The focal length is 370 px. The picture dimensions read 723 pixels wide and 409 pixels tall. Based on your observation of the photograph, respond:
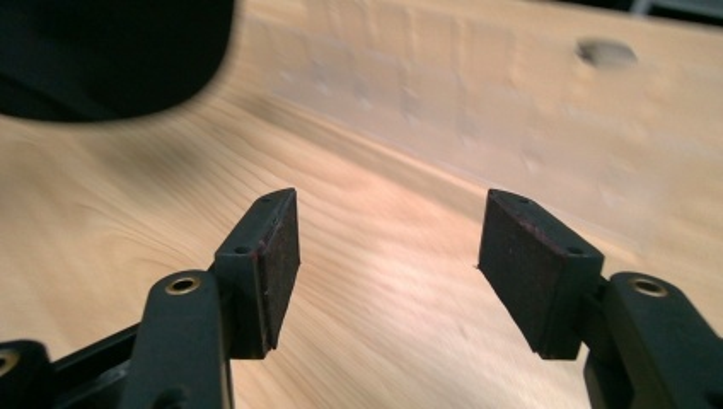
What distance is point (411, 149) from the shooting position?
247 mm

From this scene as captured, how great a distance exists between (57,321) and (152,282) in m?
0.048

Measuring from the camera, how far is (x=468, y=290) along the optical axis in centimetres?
18.2

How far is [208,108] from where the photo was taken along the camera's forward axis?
308 mm

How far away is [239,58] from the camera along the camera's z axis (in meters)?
0.359

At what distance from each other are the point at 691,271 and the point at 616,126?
0.086m

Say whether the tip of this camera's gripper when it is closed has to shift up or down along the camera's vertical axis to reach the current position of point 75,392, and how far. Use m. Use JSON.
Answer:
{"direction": "down", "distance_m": 0.025}

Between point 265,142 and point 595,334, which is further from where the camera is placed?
point 265,142

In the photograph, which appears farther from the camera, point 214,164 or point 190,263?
point 214,164

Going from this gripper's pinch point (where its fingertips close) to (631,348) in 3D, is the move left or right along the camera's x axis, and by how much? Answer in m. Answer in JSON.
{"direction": "right", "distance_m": 0.034}

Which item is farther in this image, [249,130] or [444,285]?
[249,130]

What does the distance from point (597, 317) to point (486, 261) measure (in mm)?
38

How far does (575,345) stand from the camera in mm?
79

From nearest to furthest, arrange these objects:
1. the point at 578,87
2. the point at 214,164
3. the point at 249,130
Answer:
the point at 578,87 < the point at 214,164 < the point at 249,130

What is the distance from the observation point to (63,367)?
0.200ft

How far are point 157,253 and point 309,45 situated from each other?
0.528 ft

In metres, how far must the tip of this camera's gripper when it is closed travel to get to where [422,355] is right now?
0.081

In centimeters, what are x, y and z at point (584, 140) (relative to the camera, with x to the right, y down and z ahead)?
(10.3, -2.9, 17.1)

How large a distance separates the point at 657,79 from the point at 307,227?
0.206 metres

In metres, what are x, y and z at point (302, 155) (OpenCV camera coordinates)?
(-0.040, -0.034, 0.258)

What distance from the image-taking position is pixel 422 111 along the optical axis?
0.221 metres

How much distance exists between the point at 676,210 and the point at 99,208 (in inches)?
13.64

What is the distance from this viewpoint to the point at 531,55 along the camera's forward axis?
23.6 centimetres

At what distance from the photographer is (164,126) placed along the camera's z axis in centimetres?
29.5

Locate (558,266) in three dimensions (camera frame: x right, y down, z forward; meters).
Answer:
(0.040, 0.013, 0.074)

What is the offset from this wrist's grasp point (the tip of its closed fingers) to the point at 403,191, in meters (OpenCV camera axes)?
(0.017, -0.014, 0.116)

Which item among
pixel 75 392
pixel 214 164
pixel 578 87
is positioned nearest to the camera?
pixel 75 392
